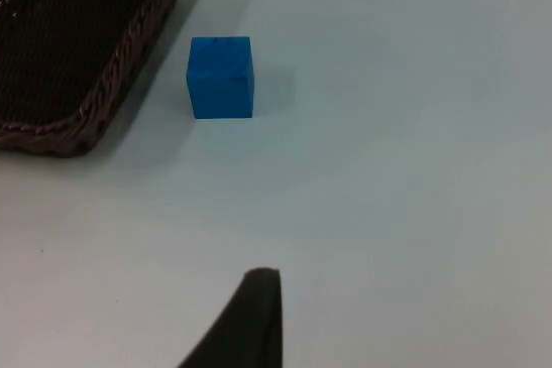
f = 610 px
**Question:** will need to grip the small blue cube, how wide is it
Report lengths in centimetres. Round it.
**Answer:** 5

